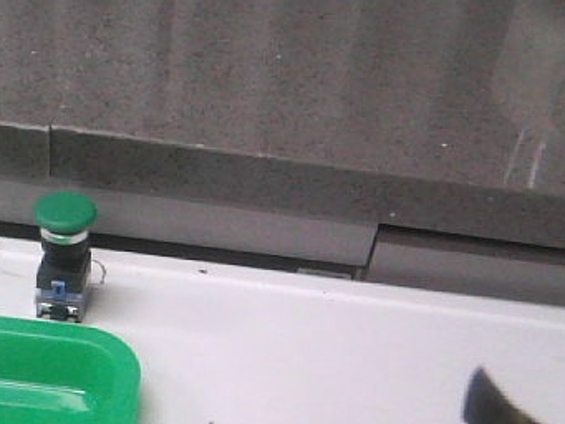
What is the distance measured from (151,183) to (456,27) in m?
0.38

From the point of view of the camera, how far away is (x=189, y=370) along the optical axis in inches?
19.17

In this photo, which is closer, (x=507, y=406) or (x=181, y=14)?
(x=507, y=406)

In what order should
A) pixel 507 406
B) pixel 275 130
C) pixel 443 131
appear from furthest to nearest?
pixel 443 131
pixel 275 130
pixel 507 406

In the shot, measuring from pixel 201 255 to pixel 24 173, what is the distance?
0.14 m

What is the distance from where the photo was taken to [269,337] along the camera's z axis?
523 millimetres

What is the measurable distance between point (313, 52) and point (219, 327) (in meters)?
0.27

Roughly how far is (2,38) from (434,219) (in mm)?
347

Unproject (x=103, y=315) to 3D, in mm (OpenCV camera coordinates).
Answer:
(-115, 66, 513)

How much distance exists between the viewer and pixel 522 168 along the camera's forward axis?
57.0 centimetres

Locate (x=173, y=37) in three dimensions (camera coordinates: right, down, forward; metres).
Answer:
(-0.089, -0.142, 0.667)

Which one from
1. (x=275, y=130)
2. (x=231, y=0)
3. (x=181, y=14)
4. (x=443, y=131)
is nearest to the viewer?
(x=275, y=130)

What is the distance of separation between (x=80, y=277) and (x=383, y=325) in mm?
205

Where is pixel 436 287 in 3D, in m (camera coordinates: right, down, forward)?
(0.110, 0.055, 0.602)

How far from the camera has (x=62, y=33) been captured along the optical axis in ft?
2.08

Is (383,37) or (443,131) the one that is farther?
(383,37)

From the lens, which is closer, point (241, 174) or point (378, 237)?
point (241, 174)

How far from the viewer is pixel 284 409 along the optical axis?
1.555ft

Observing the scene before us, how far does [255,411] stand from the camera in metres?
0.47

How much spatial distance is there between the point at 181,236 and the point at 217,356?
110 mm

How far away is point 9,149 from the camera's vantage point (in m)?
0.52

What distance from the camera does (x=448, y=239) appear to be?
58.6 centimetres

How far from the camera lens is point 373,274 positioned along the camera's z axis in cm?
59.6
